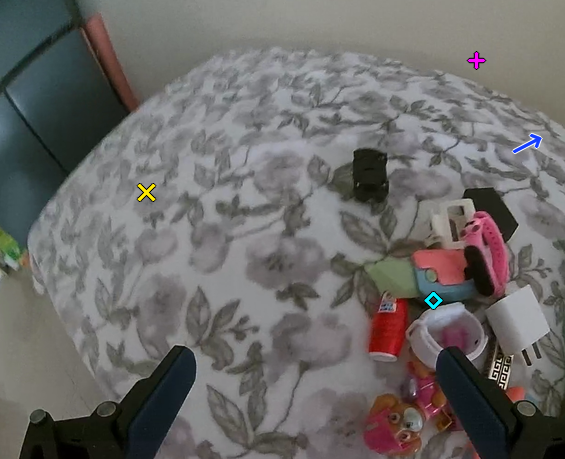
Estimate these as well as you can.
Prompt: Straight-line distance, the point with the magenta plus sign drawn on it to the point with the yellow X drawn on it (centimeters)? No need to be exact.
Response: Looks like 60 cm.

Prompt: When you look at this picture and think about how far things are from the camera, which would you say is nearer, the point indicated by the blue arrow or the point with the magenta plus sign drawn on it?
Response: The point indicated by the blue arrow sits closer.

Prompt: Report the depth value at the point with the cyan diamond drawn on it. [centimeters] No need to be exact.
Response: 19 cm from the camera.

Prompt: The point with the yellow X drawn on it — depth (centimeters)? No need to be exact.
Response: I'd estimate 37 cm.

